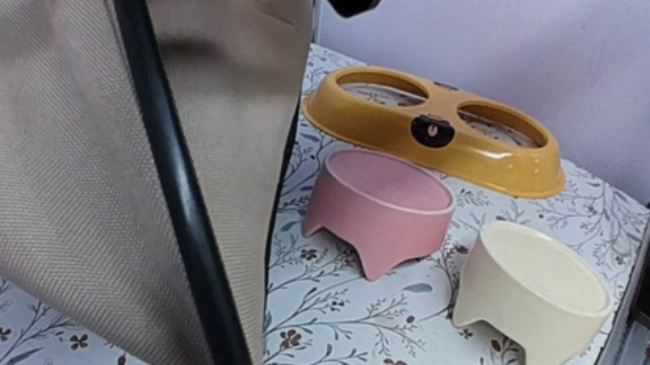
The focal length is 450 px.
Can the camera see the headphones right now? No
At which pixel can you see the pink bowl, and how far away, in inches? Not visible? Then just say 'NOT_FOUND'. (378,212), 12.8 inches
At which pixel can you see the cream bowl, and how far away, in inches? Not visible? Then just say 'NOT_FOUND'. (531,292), 10.0 inches
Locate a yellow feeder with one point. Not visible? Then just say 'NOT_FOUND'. (439,142)
